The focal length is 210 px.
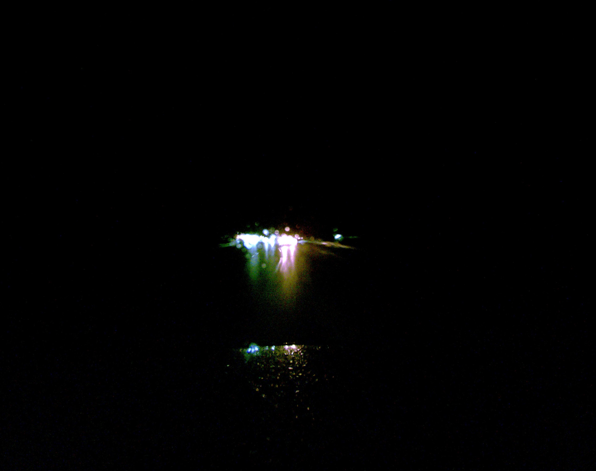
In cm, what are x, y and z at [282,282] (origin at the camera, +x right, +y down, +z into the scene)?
(-61, 160, 757)

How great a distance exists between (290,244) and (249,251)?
1164 cm

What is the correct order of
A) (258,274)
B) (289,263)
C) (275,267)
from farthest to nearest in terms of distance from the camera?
(289,263), (275,267), (258,274)

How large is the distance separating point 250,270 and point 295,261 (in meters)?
3.40

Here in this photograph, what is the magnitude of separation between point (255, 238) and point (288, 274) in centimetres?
6149

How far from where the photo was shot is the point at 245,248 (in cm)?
3099

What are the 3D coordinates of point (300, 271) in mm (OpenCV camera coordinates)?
(82, 1538, 9546)

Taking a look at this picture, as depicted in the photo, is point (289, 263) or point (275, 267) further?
point (289, 263)

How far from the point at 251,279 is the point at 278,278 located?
1.10 m

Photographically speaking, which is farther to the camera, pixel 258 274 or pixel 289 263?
pixel 289 263

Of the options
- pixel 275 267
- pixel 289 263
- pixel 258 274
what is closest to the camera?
pixel 258 274

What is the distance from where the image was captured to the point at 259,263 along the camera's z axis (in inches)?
517

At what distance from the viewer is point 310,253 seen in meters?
18.2

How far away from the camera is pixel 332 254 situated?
1619 centimetres

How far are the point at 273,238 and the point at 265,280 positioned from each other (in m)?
47.5

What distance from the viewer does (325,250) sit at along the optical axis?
20.0m

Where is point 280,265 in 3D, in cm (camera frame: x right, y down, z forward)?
(-106, 156, 1161)

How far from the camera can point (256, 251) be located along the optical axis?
2295cm

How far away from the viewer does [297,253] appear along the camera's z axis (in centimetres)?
1912

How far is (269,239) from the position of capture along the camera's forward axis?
5464cm

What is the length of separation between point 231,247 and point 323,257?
19.3 m

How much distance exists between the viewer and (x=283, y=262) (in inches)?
518
